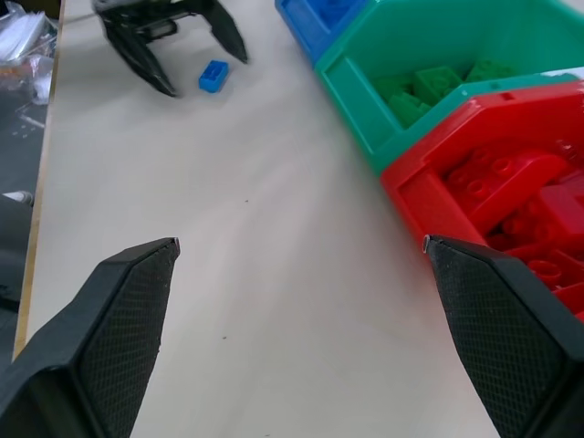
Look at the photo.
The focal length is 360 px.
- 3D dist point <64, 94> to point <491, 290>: 14 inches
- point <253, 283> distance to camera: 8 inches
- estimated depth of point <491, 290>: 3 inches
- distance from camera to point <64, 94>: 12 inches
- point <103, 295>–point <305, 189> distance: 8 inches
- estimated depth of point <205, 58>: 14 inches
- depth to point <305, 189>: 10 inches
